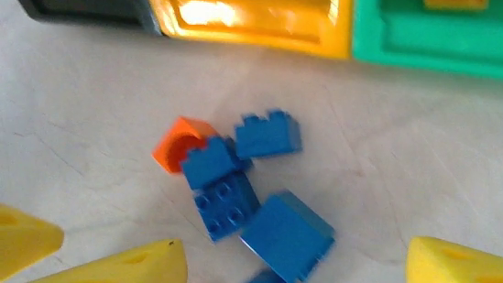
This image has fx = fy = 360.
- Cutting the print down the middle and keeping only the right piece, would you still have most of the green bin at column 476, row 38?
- Yes
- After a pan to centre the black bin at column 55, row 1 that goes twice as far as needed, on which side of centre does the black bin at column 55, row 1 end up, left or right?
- Right
